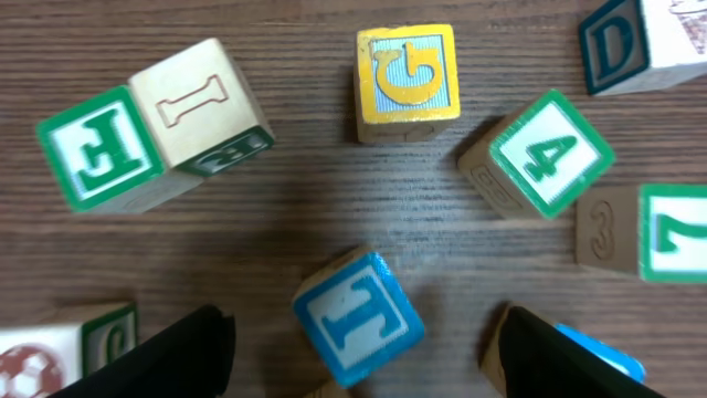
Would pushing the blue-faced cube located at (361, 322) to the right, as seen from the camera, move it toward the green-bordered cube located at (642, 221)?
yes
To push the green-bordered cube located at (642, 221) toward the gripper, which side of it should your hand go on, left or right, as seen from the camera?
right
